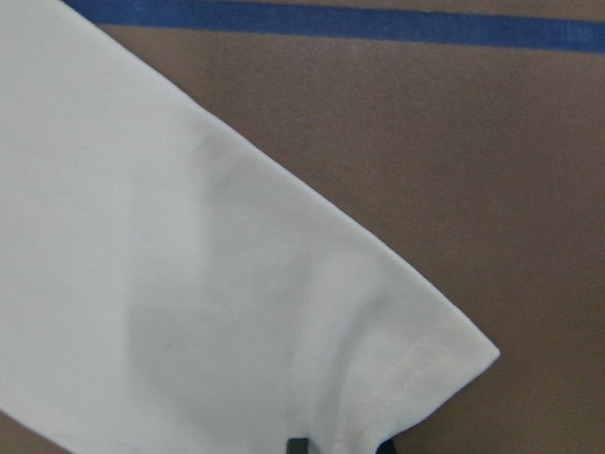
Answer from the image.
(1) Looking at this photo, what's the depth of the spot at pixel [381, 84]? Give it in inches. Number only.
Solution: 5.8
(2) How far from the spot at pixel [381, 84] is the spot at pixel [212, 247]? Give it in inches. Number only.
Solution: 3.2
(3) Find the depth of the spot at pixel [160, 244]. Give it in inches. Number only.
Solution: 6.0
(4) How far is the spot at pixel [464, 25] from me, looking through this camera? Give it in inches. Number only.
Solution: 5.8
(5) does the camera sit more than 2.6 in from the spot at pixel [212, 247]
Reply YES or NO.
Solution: YES
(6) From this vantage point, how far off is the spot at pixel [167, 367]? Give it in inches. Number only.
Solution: 6.2
